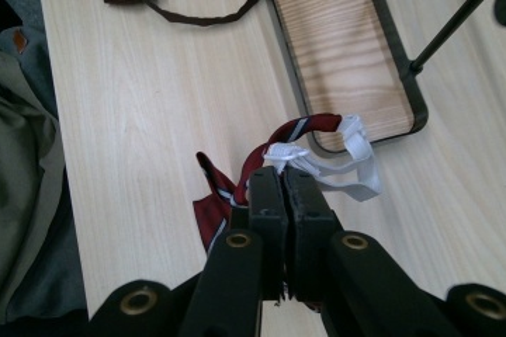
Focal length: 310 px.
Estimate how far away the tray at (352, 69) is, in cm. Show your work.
True span ≈ 9.9 cm
Edges: (298, 81), (402, 48)
Span in the image = √((402 - 298)² + (81 - 48)²) = 109 px
Depth = focal length × true span / span in the image = 310 × 9.9 / 109 = 28.2 cm
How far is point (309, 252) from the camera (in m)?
0.076
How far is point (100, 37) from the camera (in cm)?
31.2
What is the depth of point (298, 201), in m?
0.083
